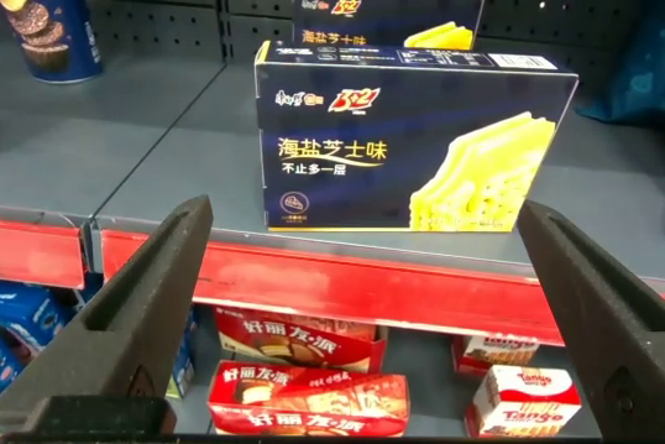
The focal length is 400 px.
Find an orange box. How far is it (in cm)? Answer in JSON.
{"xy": [271, 400], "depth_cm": 43.2}
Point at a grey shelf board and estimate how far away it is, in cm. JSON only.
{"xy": [606, 179], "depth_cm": 29.3}
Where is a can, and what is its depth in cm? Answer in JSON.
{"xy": [53, 32], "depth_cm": 38.1}
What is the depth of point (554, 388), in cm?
44.1
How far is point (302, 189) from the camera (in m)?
0.222
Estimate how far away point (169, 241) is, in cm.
10.2
